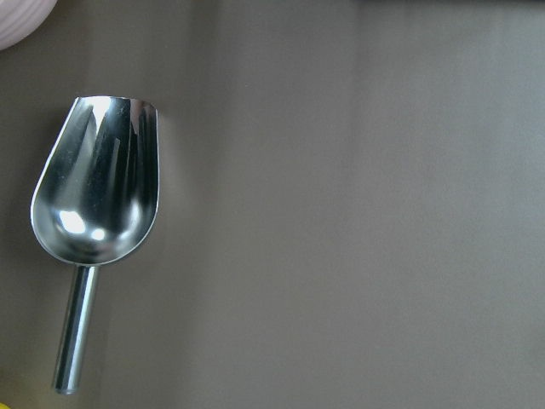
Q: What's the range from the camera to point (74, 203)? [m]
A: approx. 0.322 m
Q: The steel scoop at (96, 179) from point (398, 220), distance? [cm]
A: approx. 26.5 cm
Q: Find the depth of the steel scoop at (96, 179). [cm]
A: approx. 32.9 cm
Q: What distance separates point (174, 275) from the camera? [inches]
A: approx. 13.8 in
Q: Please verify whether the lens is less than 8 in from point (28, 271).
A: no
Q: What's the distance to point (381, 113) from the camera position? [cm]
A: approx. 35.8 cm
